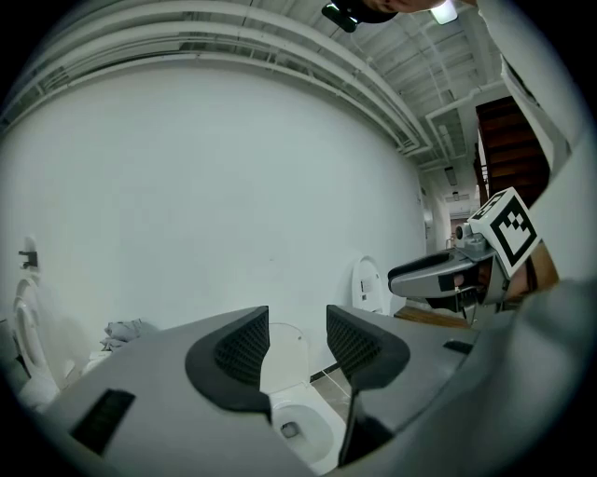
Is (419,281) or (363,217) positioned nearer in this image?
(419,281)

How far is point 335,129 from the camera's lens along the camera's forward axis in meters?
1.084

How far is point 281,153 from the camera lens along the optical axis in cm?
82.4

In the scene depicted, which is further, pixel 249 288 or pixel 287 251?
pixel 287 251

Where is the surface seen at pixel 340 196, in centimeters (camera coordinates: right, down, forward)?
(32.7, -32.2, 103.6)

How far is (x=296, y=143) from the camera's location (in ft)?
2.888

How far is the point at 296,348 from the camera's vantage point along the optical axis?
54.4 cm

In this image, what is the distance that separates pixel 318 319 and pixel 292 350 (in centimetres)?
39.6

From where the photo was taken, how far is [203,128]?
0.600 meters

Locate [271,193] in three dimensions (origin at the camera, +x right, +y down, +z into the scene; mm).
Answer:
(-147, -257, 784)

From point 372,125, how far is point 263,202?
1905 mm

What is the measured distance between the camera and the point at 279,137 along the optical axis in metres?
0.823

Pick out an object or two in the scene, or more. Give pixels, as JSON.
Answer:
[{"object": "toilet", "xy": [297, 427]}]

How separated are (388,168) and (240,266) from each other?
1.946 metres

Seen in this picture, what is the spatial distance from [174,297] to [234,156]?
0.805 metres

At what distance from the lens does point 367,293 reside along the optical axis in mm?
986

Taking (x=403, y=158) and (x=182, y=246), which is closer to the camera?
(x=182, y=246)

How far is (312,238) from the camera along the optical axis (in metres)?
0.897
